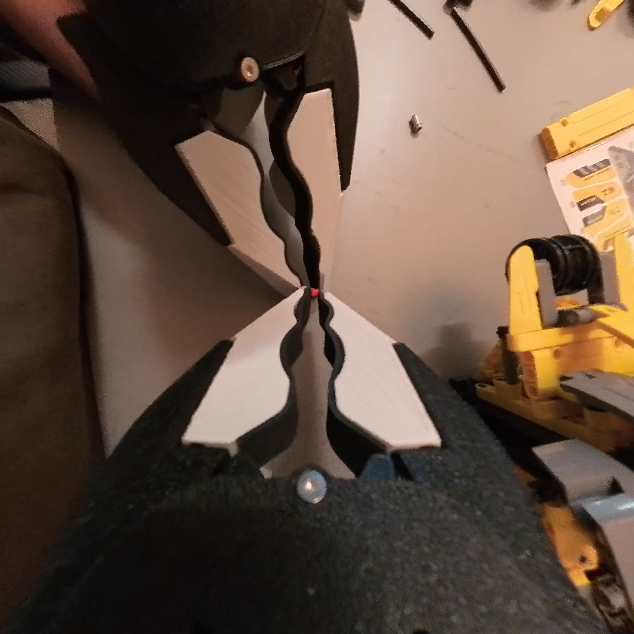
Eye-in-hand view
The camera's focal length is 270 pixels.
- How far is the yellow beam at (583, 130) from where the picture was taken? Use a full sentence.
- The estimated depth of the yellow beam at (583, 130) from the camera is 19.1 centimeters.
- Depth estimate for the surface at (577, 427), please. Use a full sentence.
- From the viewpoint of this photo, the surface at (577, 427) is 11.4 centimeters away.
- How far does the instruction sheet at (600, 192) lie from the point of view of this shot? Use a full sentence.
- In camera coordinates, the instruction sheet at (600, 192) has a depth of 20.1 centimeters.
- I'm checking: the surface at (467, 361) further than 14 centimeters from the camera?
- Yes
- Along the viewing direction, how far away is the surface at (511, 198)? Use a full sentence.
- The surface at (511, 198) appears at a camera distance of 19.6 centimeters.
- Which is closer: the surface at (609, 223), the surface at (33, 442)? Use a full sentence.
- Checking the surface at (609, 223) against the surface at (33, 442), the one with less depth is the surface at (33, 442).
